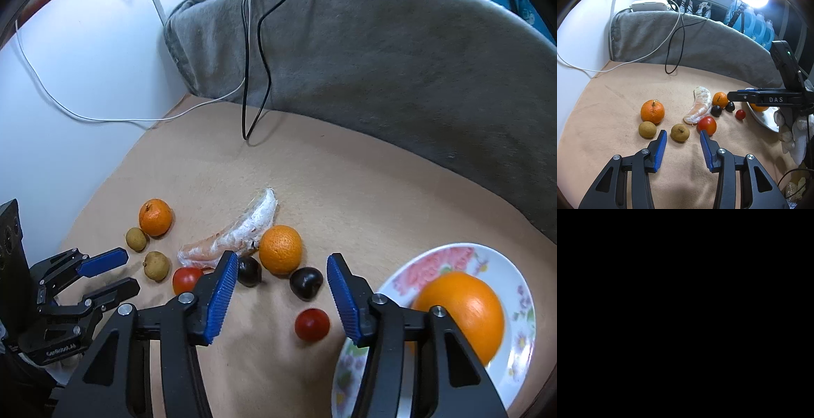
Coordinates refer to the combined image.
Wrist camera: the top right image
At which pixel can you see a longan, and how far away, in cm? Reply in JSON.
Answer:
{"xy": [680, 132], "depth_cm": 13.9}

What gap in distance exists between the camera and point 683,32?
0.784 feet

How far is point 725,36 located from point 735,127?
0.278m

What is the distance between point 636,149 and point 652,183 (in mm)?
55

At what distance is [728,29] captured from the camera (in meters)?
0.218

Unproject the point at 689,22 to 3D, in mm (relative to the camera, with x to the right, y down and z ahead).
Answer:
(18, -248, 213)

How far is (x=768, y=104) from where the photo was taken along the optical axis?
0.094 metres

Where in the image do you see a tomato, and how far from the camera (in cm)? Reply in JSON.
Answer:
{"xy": [706, 125], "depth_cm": 15.5}

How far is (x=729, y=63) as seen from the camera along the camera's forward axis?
313 millimetres

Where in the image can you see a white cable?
[581, 69]

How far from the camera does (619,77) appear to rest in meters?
0.223

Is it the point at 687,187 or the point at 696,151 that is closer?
the point at 687,187

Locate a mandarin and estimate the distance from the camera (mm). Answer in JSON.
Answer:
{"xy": [652, 111], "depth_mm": 148}

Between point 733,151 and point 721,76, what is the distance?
279 mm

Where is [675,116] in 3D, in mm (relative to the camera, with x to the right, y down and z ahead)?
(-16, 17, 182)

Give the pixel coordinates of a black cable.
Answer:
(683, 40)

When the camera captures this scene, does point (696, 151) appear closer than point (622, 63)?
Yes

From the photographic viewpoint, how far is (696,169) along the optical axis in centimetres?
12.0

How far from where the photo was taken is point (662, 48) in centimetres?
27.6

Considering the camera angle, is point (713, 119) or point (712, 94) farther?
point (712, 94)

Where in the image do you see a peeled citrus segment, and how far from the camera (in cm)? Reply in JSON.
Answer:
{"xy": [699, 107], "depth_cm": 18.5}

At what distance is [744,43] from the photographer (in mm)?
245

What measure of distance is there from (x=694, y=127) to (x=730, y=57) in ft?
0.941
